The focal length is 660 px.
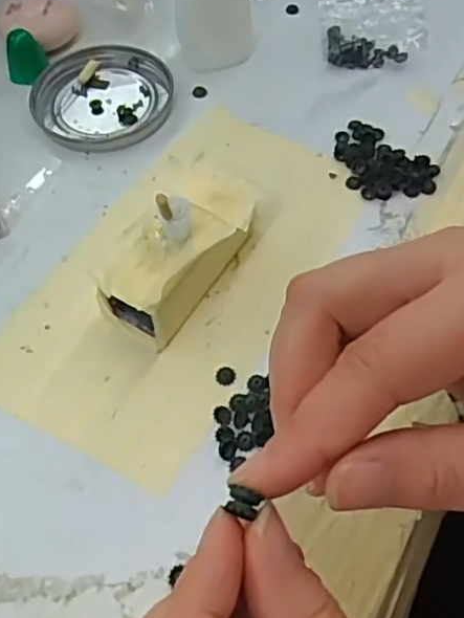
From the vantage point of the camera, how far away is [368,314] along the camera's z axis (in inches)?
6.62

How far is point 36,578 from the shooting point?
0.253 m

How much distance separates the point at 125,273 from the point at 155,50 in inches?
7.38

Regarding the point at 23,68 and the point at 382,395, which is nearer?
the point at 382,395

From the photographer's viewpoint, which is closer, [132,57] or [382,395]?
[382,395]

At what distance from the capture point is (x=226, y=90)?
1.236 ft

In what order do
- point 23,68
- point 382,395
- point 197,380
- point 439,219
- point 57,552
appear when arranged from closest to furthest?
point 382,395 → point 57,552 → point 197,380 → point 439,219 → point 23,68

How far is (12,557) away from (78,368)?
0.078 m

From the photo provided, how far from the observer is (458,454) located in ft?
0.523

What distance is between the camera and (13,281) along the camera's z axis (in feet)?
1.046

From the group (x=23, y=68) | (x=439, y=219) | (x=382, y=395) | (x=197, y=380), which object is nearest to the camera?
(x=382, y=395)

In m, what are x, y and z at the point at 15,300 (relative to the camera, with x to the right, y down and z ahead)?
(-0.101, -0.005, 0.313)

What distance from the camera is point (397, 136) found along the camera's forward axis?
1.155ft

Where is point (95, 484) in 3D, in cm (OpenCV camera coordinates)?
(-5.4, 6.9, 26.9)

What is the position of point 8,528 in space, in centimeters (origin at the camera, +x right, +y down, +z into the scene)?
(-8.5, 8.3, 26.2)

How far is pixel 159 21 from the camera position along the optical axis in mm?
387

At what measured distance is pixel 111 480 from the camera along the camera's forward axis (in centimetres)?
27.0

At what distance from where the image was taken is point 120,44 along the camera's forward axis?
0.399 meters

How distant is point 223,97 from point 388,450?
269 millimetres

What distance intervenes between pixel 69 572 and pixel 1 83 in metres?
0.280

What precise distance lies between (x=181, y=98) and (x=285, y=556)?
0.288 metres

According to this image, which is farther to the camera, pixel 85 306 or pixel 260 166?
pixel 260 166

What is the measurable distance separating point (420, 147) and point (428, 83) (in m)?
0.050
